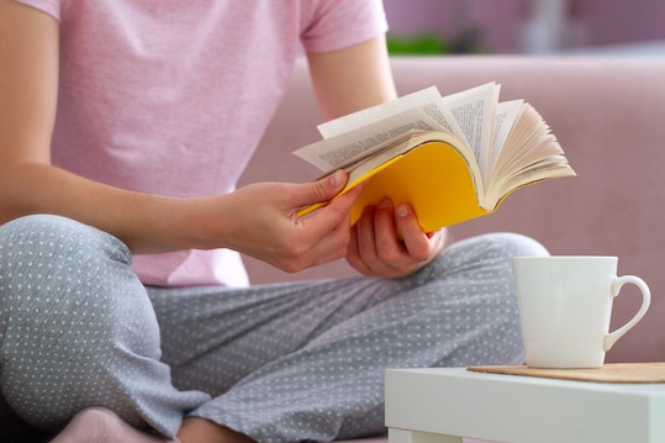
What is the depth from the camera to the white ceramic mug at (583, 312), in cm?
164.4
